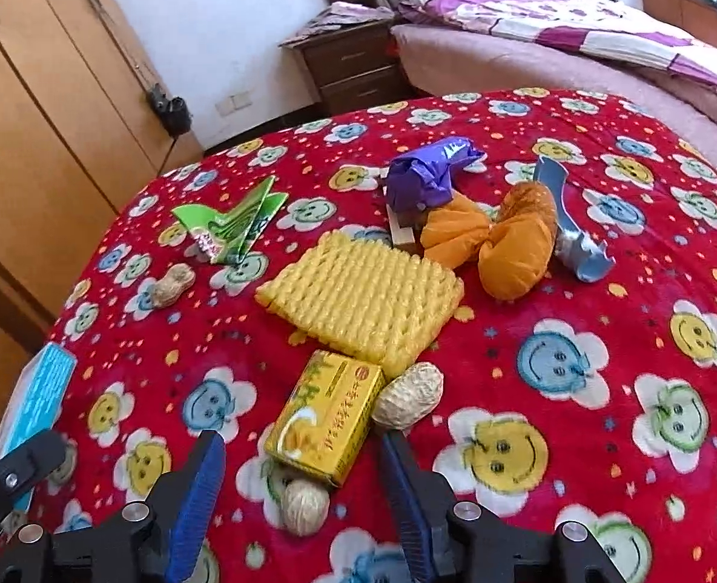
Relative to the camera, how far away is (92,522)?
0.116 metres

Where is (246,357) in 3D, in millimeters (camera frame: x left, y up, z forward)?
(50, -30, 162)

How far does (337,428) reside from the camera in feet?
0.363

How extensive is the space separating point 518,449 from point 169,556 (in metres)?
0.105

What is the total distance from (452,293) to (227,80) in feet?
6.356

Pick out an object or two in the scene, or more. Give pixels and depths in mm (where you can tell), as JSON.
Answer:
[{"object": "small yellow carton", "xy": [326, 419], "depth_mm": 113}, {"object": "crumpled green packet", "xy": [235, 225], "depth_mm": 239}, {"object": "purple wrapper", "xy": [426, 174], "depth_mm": 171}, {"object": "orange wrapper", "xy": [502, 243], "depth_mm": 143}, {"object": "yellow foam net", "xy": [363, 304]}, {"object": "bed", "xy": [587, 43]}]

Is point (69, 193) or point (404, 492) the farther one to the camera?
point (69, 193)

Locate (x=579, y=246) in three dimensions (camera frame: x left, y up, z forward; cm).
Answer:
(-9.4, 2.2, 13.8)

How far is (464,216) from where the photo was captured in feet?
0.555

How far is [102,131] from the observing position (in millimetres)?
778

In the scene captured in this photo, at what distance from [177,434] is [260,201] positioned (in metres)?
0.150

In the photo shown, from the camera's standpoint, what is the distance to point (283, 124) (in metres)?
1.850

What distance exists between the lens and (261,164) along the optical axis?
1.033 ft

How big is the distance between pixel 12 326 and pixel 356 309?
23.20 inches

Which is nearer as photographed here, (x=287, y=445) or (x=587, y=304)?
(x=287, y=445)

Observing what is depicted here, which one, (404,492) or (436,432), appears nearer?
(404,492)

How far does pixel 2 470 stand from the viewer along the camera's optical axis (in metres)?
0.083

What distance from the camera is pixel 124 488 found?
0.126m
